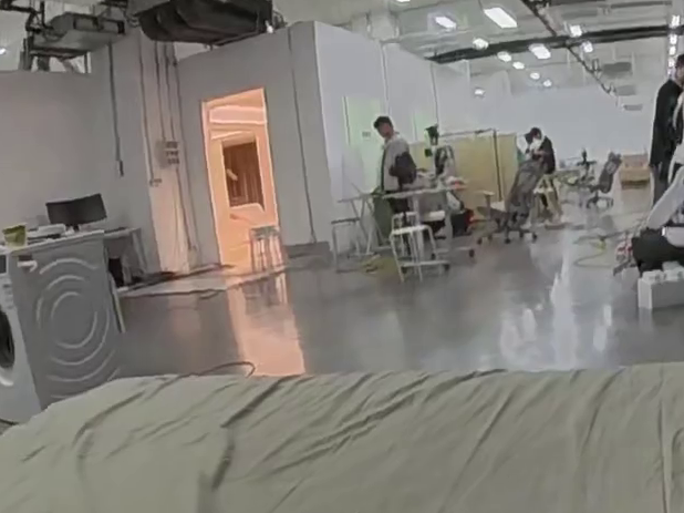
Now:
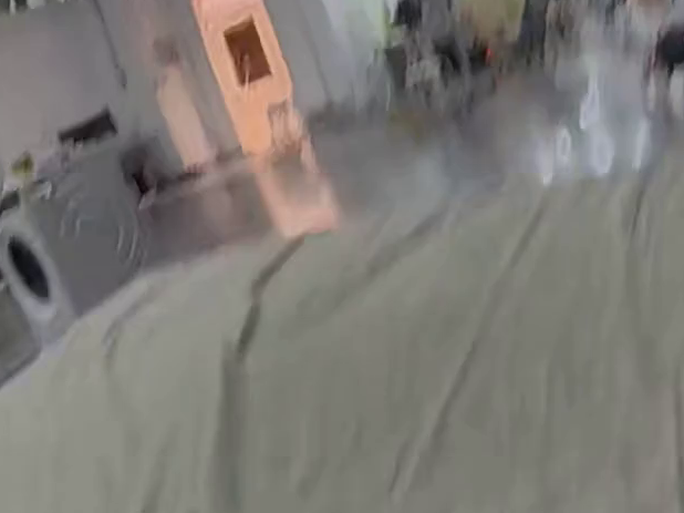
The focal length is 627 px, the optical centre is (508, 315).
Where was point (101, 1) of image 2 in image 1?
[117, 87]
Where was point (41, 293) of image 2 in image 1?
[5, 358]
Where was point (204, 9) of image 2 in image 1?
[211, 121]
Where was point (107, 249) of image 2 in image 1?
[79, 334]
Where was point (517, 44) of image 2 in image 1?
[501, 215]
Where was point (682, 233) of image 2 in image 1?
[631, 446]
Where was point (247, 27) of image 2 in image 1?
[248, 148]
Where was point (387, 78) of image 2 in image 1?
[372, 225]
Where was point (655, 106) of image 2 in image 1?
[623, 301]
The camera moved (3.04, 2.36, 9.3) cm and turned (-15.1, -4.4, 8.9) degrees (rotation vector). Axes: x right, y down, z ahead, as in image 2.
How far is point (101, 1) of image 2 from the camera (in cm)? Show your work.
In image 1: (117, 87)
Lens distortion: too large to triangulate
Depth by eye: about 619.6 cm
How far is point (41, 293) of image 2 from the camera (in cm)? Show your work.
In image 1: (5, 358)
Lens distortion: too large to triangulate
Depth by eye: about 240.5 cm
